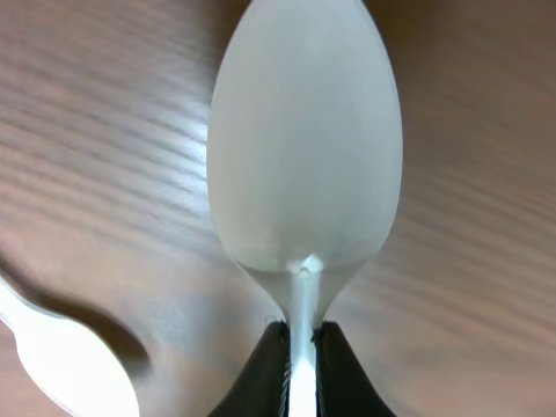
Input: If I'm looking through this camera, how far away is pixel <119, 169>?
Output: 11.9 centimetres
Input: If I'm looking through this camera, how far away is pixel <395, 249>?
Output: 13.1 centimetres
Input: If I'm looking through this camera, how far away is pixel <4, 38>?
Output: 10.0 centimetres
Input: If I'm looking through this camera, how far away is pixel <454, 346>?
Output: 15.9 centimetres
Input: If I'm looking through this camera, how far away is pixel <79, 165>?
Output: 11.9 centimetres
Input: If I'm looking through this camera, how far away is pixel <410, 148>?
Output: 11.1 centimetres
